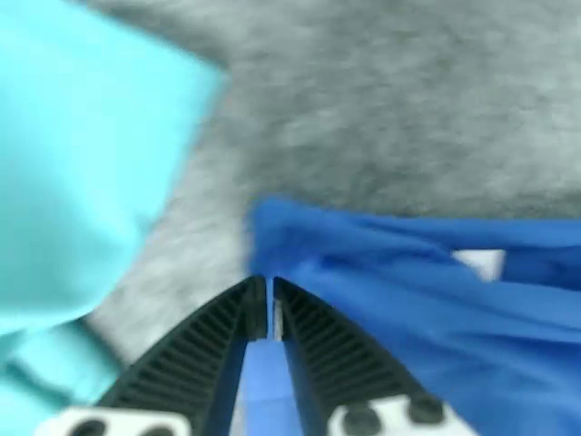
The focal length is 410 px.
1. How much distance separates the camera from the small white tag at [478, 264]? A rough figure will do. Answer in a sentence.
Its depth is about 14 cm.
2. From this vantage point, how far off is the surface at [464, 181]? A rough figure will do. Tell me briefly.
13 cm, roughly.
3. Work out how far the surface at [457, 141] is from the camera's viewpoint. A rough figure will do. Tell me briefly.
13 cm or so.
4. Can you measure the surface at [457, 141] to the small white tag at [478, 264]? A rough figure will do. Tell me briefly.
Looks like 4 cm.
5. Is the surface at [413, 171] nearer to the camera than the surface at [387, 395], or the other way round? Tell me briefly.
Should be the surface at [387, 395].
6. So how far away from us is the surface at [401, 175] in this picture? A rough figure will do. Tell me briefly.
Approximately 13 cm.
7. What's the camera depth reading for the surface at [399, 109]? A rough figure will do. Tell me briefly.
About 13 cm from the camera.
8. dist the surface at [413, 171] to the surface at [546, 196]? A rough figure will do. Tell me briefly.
About 5 cm apart.
